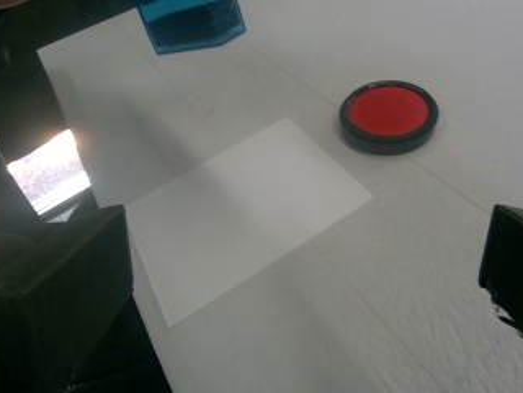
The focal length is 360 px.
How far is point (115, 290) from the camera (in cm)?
7.9
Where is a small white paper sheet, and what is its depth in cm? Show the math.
Pixel: (245, 208)
Edges: (145, 269), (327, 156)
Size in the image = sqrt((327 - 145)^2 + (269 - 156)^2) = 214 px
Real size: about 14.6 cm
Distance from the camera = focal length * real size / size in the image = 360 * 14.6 / 214 = 24.6 cm
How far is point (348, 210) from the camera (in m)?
0.225
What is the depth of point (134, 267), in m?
0.230
